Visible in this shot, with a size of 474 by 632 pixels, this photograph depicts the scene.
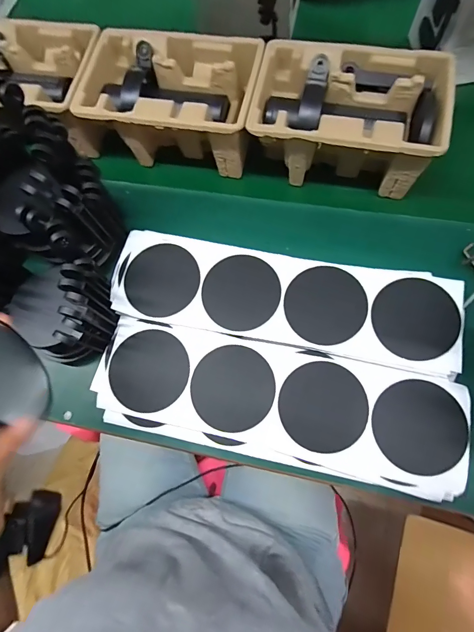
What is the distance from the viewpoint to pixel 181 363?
415 millimetres

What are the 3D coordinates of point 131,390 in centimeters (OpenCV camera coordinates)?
(-12.2, 8.6, 41.4)

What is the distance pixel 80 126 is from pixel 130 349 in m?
0.322

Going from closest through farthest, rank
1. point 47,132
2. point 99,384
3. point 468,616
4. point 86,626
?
point 86,626
point 468,616
point 47,132
point 99,384

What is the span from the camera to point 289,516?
1.744 ft

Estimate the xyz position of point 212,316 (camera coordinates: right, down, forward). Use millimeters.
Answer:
(-29, 0, 430)

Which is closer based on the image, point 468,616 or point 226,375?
point 468,616

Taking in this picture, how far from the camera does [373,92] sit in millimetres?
446

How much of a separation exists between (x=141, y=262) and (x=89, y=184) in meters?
0.107

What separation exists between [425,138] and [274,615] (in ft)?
1.585

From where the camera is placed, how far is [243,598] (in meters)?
0.280

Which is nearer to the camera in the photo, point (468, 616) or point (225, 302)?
point (468, 616)

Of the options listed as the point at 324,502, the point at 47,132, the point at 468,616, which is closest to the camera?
the point at 468,616

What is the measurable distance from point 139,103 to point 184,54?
105 millimetres

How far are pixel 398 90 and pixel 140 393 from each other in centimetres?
47.3

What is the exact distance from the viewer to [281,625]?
25.6 centimetres

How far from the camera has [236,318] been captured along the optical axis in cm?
42.7

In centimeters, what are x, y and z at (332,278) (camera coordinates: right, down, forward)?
(11.5, -4.5, 42.8)

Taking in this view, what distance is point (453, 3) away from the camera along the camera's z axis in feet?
1.466

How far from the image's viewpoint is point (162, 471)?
23.13 inches

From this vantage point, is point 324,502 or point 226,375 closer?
point 226,375

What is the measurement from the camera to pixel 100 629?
211mm

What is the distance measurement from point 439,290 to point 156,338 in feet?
1.099
